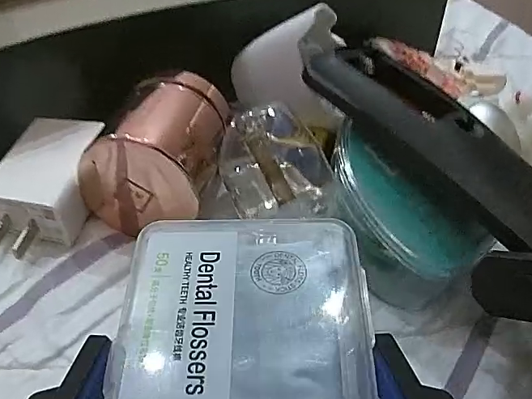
<question>Which way, left or right, is the correct direction to pan the camera to centre the box at pixel x=167, y=48?</question>
<answer>left</answer>
<question>If the teal tub at pixel x=410, y=226 were nudged away from the picture's centre line, which way would it travel, right or left?</question>
<answer>right</answer>
<question>If the camera panned left, would the pink tin at pixel x=159, y=161's distance from the centre of the view grow?</question>
<answer>no</answer>
